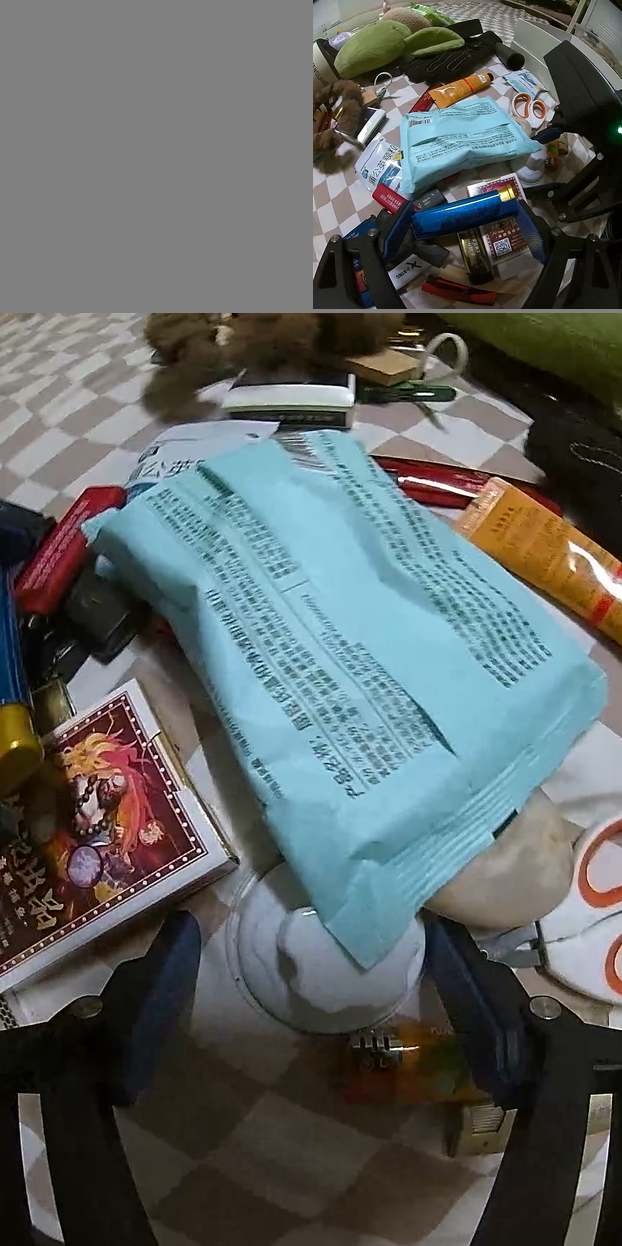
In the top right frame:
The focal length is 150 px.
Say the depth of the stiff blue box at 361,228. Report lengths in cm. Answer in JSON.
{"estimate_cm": 11.7}
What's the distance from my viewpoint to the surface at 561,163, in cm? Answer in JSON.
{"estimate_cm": 18.7}
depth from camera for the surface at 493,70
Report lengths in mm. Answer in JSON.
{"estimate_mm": 261}
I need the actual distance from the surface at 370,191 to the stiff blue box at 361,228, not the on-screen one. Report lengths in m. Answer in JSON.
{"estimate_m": 0.048}
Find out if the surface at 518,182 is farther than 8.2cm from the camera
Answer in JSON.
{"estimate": true}
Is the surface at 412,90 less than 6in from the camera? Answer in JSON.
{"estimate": false}
